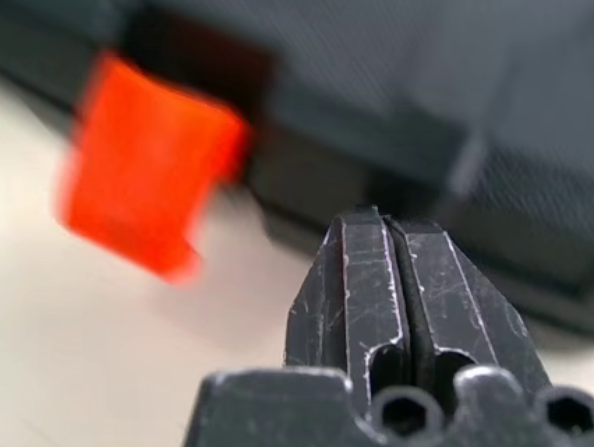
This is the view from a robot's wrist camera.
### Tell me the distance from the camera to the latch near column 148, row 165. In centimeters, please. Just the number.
10.6

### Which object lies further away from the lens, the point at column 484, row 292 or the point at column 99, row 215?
point at column 99, row 215

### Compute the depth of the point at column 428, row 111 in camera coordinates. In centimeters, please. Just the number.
10.1

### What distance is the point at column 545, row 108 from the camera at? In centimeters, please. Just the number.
10.4

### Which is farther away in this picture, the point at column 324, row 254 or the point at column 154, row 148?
point at column 154, row 148

